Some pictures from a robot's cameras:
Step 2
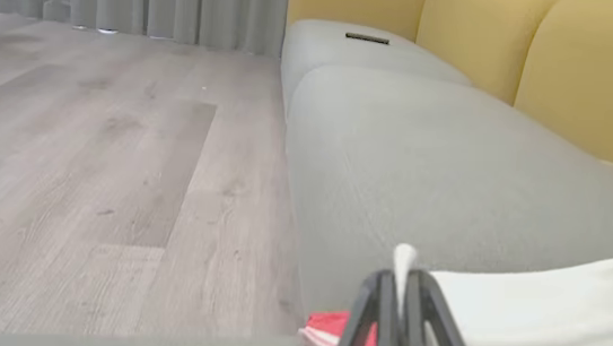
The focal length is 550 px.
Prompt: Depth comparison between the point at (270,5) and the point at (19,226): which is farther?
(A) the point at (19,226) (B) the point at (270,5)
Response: (B)

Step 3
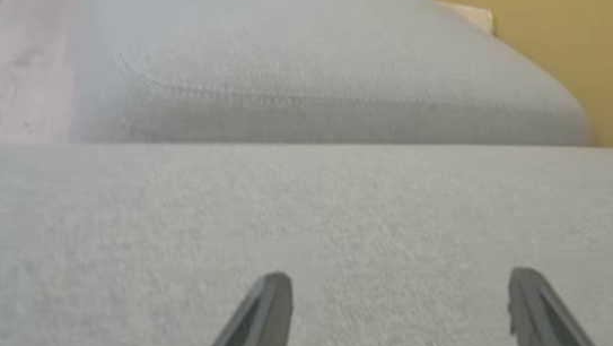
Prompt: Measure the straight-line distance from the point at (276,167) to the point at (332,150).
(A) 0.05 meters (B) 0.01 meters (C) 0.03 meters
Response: (A)

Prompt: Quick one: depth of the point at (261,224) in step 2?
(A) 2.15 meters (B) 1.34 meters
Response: (B)

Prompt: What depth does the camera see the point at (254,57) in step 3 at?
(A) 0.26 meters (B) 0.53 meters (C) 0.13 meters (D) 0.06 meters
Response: (B)

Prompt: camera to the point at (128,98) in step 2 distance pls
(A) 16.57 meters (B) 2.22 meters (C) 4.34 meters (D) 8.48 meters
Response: (B)

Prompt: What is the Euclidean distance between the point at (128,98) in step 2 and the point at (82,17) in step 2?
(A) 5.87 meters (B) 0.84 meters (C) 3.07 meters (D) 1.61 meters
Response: (D)

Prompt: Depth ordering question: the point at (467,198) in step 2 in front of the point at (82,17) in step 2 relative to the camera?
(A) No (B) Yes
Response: (B)

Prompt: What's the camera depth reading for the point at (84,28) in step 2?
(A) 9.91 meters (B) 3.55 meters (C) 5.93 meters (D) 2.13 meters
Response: (B)

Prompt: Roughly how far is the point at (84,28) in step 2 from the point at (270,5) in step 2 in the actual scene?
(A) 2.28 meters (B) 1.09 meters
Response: (B)

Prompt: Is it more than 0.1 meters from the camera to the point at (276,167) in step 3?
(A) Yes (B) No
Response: (A)

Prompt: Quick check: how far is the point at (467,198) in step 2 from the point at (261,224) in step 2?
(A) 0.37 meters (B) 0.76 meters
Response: (B)

